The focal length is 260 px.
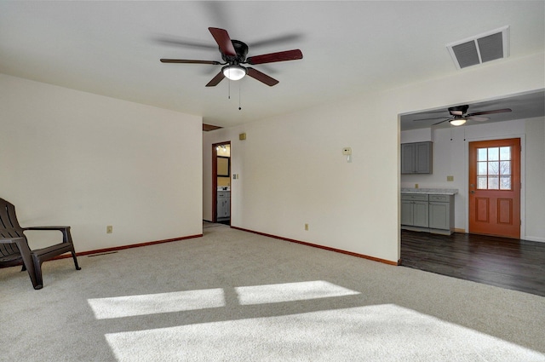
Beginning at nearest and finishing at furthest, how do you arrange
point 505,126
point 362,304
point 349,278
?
point 362,304 → point 349,278 → point 505,126

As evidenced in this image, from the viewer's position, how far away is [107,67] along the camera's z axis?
3.11 m

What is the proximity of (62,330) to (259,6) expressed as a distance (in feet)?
9.55

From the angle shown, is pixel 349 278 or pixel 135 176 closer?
pixel 349 278

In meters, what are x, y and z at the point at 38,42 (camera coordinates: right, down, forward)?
(-2.29, -1.36, 2.56)

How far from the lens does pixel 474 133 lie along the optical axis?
229 inches

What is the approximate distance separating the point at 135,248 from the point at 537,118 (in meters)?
7.92

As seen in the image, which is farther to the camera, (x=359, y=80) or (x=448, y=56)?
(x=359, y=80)

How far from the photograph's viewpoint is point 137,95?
163 inches

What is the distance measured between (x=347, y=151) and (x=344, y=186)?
1.87 feet

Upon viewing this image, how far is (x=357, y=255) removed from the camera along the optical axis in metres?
4.06

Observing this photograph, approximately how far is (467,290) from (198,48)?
3.77 metres

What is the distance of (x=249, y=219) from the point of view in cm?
596

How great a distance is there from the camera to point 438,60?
114 inches

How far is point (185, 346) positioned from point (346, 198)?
3.15 metres

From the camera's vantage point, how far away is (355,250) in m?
4.11

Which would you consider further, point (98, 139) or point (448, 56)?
point (98, 139)

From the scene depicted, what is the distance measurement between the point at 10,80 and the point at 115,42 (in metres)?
2.16

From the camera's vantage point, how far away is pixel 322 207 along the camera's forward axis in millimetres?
4578

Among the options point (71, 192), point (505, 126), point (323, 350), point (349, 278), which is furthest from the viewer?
point (505, 126)

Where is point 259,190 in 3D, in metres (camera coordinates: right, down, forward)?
(-0.29, 0.21, 5.73)

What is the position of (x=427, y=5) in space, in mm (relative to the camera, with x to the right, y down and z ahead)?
(1186, -1346, 2000)

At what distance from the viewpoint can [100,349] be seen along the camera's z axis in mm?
1777
